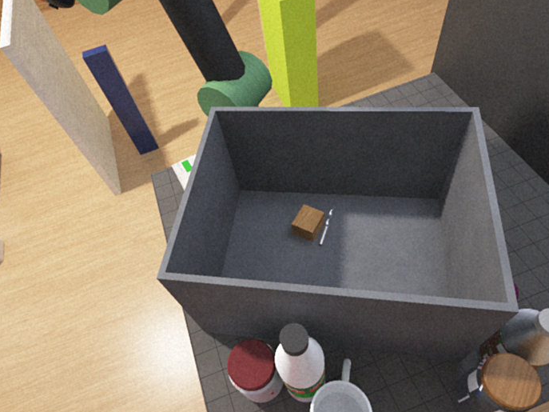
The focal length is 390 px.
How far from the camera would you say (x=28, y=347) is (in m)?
1.408

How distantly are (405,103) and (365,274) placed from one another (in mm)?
433

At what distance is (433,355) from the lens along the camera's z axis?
1.902 ft

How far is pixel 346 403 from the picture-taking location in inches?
22.41

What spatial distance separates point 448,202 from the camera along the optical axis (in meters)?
0.668

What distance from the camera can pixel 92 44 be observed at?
97.92 inches

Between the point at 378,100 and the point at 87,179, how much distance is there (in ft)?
4.780

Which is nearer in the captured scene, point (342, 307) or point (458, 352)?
point (342, 307)

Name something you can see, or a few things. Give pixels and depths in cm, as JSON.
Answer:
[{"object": "jar", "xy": [499, 388], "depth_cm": 45.4}, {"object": "block", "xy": [308, 222], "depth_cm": 70.7}]

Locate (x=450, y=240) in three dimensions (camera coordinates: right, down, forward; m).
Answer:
(0.285, 0.056, 0.645)

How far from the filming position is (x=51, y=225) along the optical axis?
1711mm

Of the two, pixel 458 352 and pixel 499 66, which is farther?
pixel 499 66

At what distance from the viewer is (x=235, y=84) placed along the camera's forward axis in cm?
64.6

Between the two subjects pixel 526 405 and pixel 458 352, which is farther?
pixel 458 352

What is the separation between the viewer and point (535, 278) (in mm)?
644

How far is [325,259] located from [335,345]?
0.496 ft

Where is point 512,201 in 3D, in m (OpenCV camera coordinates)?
(0.433, -0.009, 0.726)

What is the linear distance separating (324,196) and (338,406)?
373 mm
